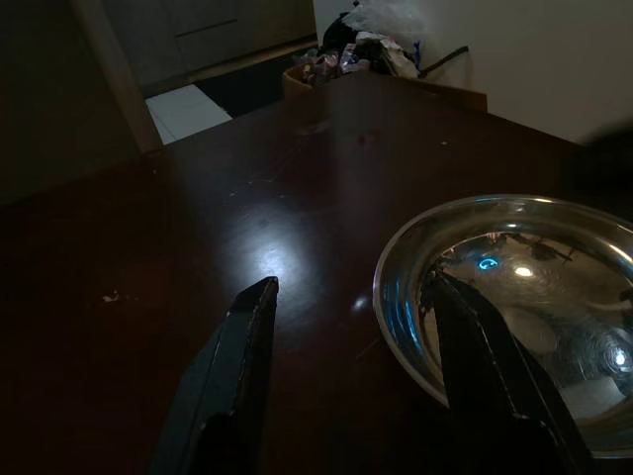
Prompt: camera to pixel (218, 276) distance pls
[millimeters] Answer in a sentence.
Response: That's 351 mm.

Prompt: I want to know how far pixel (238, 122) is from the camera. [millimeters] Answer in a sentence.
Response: It's roughly 601 mm from the lens.

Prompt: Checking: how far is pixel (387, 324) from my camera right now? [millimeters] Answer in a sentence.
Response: It's 221 mm away.

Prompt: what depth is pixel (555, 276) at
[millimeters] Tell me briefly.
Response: 264 mm from the camera.

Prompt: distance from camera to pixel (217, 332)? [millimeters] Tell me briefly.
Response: Somewhere near 84 mm.

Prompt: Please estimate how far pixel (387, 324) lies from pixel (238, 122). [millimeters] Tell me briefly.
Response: 465 mm

